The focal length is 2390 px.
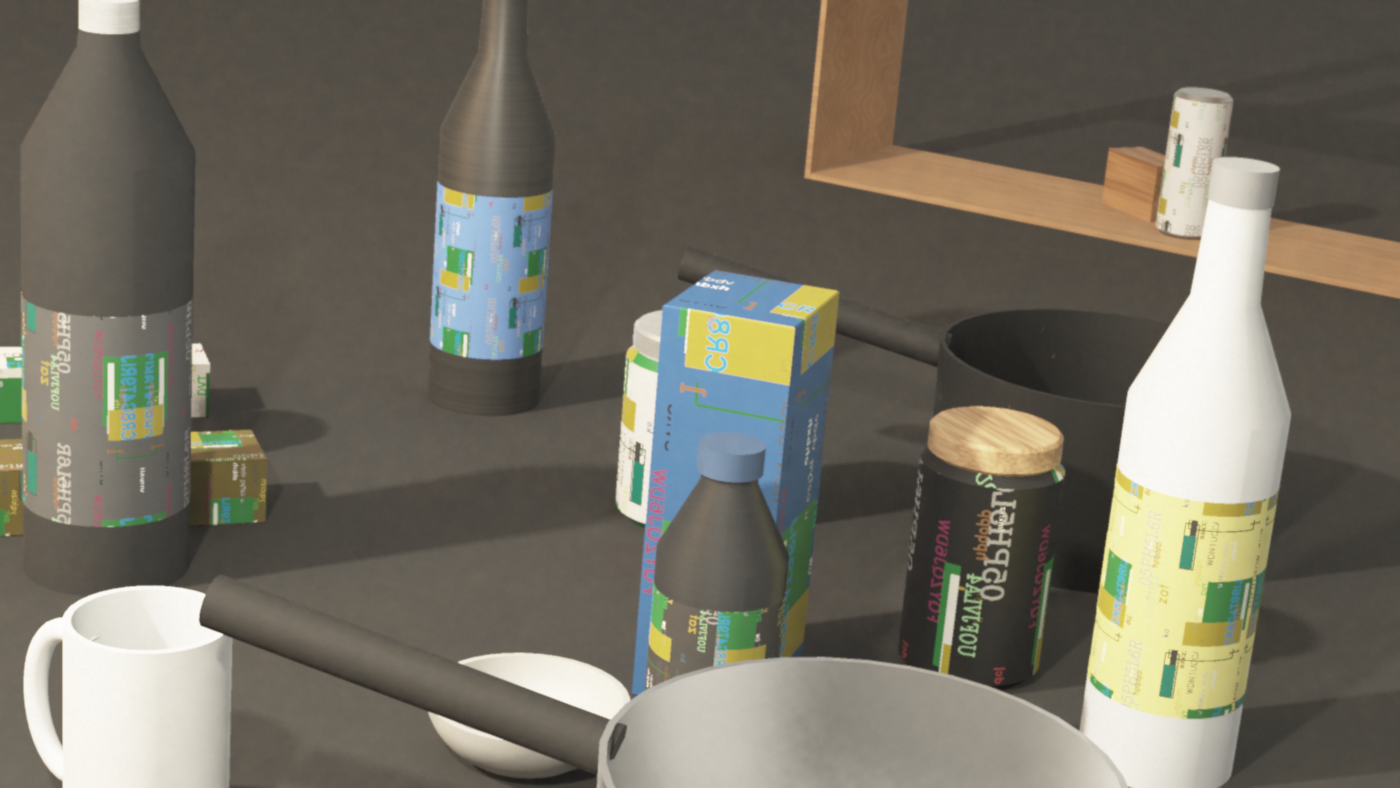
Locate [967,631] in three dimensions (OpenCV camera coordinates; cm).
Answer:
(13.7, 12.2, 122.8)

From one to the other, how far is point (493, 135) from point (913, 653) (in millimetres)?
484

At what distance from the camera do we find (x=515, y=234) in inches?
61.49

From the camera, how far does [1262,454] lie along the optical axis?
3.619 feet

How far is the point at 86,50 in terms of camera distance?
120.7 centimetres

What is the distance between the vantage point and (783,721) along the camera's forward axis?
99.1 centimetres

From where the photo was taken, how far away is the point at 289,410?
5.171ft

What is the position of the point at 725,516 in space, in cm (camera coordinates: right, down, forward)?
(1.1, 5.4, 105.8)

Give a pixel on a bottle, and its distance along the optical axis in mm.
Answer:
(106,319), 1221 mm

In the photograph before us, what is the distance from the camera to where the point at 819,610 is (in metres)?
1.33

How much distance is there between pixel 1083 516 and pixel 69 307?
1.883 feet

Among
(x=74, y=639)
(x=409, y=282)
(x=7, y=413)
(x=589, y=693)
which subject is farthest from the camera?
(x=409, y=282)

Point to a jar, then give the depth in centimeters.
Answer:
(982,545), 121.3 centimeters

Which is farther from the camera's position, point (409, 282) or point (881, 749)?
point (409, 282)

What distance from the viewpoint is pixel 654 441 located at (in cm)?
116.4

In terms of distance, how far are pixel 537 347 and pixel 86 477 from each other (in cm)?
42.4

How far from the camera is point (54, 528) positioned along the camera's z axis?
1259 millimetres

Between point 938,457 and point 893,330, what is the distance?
249 millimetres

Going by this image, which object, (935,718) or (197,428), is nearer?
(935,718)
